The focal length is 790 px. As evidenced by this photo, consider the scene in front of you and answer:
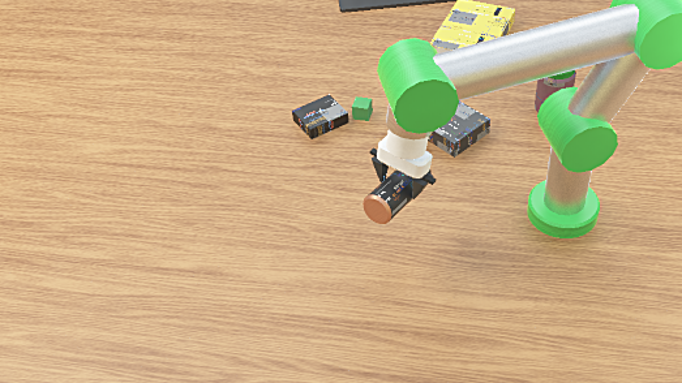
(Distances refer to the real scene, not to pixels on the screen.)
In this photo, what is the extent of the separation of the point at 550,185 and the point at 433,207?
221 millimetres

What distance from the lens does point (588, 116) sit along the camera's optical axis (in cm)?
120.4

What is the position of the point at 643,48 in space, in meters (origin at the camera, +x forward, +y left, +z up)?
(1.101, -0.428, 0.202)

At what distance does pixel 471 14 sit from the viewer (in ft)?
5.94

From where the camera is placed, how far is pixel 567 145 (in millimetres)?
1205

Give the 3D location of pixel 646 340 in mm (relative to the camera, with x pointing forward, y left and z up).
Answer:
(1197, -473, -232)

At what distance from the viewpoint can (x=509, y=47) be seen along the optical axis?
110.9cm

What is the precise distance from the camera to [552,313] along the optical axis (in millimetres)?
1248

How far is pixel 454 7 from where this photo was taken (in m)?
1.84

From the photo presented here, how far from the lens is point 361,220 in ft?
4.68

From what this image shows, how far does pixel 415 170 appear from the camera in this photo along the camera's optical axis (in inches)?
47.27

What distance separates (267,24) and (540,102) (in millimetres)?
700

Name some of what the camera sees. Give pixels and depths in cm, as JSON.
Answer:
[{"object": "block", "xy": [361, 108], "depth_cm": 160.4}, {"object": "can", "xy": [389, 197], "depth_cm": 122.0}, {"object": "box", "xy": [320, 116], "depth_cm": 160.2}]
